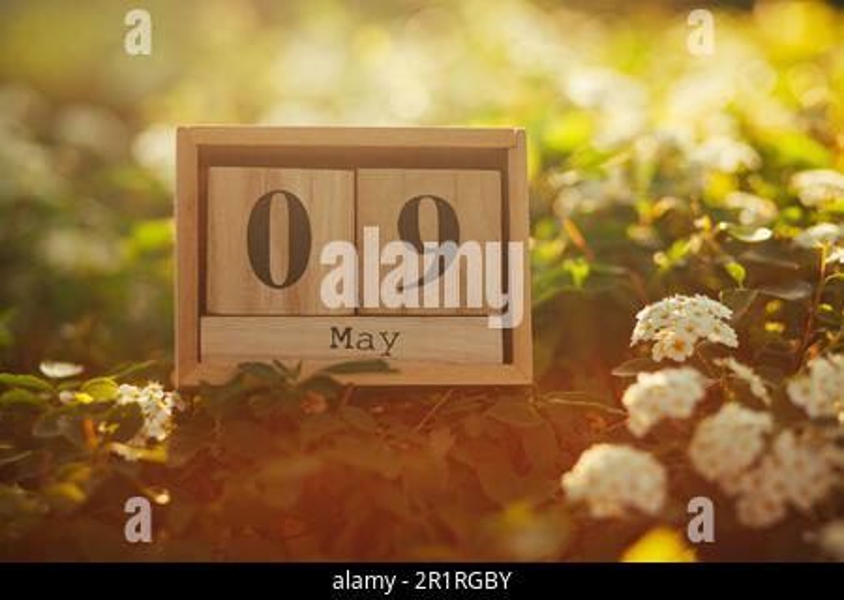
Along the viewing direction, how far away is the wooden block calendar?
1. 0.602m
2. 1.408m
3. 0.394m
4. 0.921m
1
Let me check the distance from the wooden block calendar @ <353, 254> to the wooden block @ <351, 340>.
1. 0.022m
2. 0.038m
2
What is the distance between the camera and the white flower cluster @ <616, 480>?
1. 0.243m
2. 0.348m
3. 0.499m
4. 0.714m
3
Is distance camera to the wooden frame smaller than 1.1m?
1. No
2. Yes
2
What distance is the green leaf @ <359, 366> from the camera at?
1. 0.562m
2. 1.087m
1
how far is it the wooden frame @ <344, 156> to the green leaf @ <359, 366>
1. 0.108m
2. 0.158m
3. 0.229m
1
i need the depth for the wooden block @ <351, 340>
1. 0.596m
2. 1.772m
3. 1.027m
1
